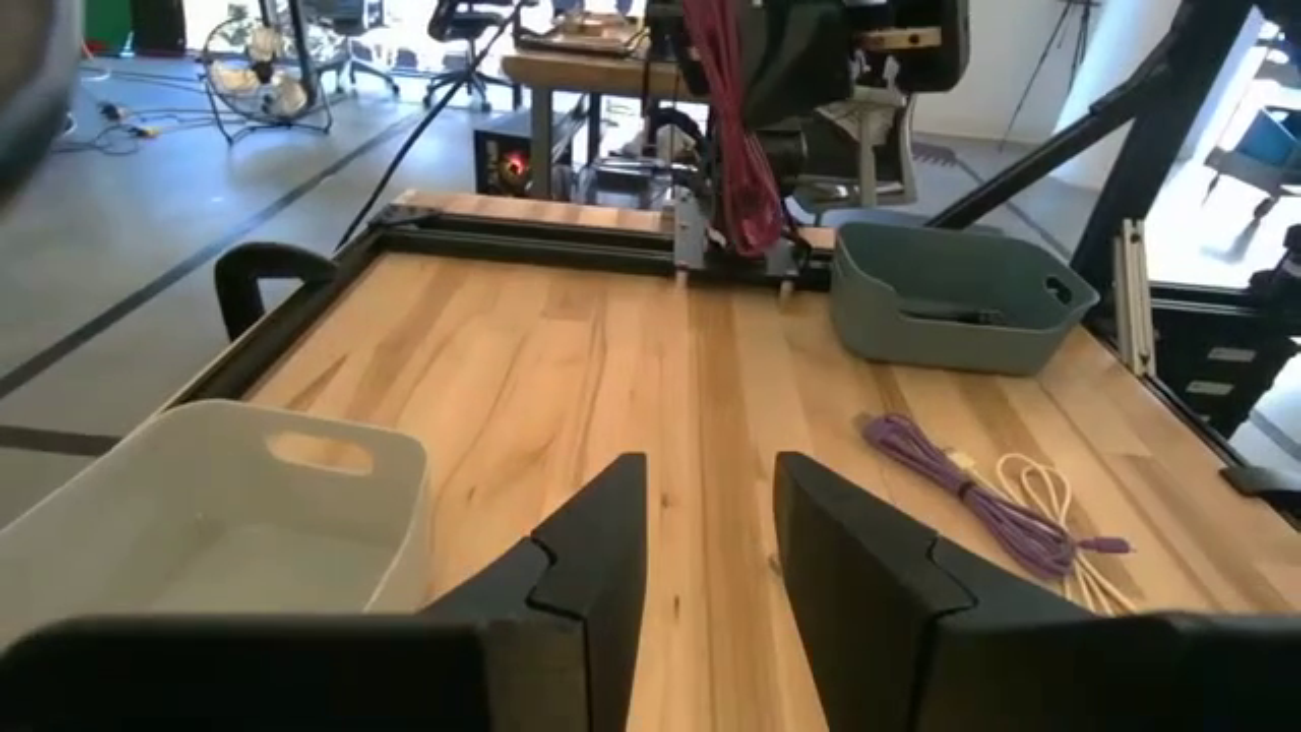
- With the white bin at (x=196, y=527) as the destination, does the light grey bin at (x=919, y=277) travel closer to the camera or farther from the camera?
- closer
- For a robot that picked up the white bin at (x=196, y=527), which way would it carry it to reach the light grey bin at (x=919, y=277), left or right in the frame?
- right
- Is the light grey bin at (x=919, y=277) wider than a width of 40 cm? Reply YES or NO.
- NO
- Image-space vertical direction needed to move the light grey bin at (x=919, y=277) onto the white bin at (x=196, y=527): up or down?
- down
